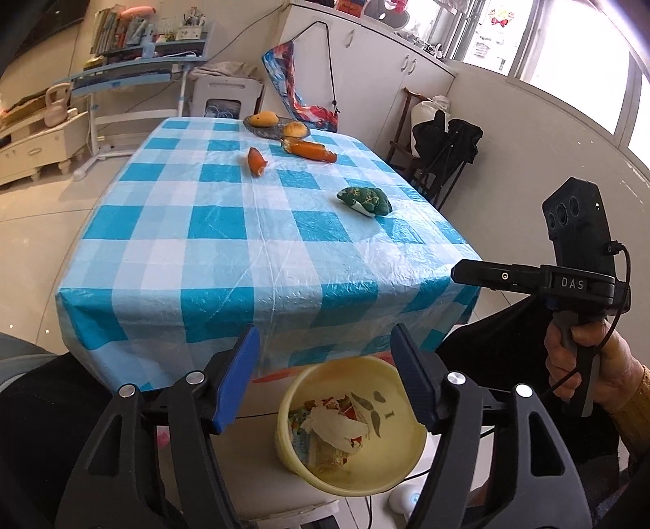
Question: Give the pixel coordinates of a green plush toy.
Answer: x=364, y=200

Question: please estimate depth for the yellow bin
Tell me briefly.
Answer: Roughly 324 mm from the viewpoint.

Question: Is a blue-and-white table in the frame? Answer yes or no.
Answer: yes

